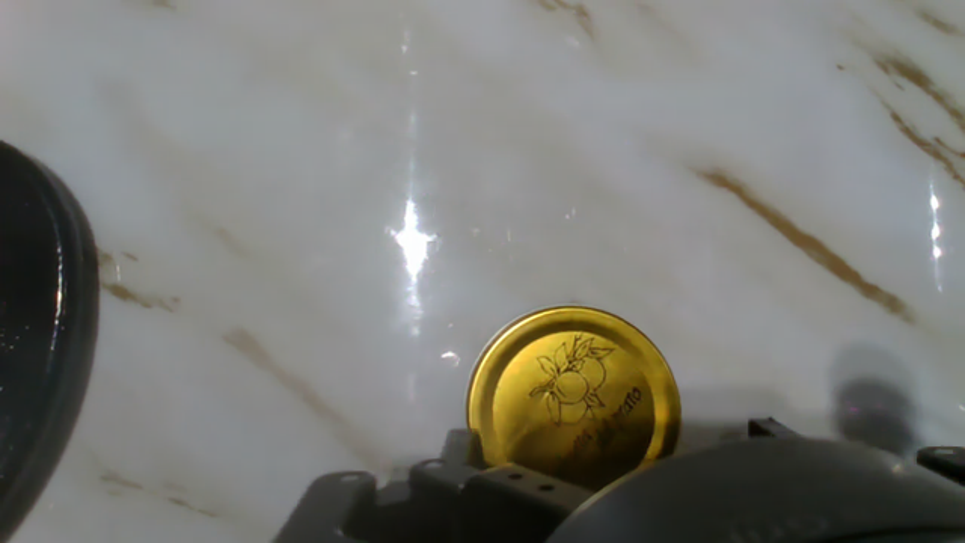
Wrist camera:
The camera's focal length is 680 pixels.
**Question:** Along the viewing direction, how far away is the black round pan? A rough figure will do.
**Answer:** around 23 cm

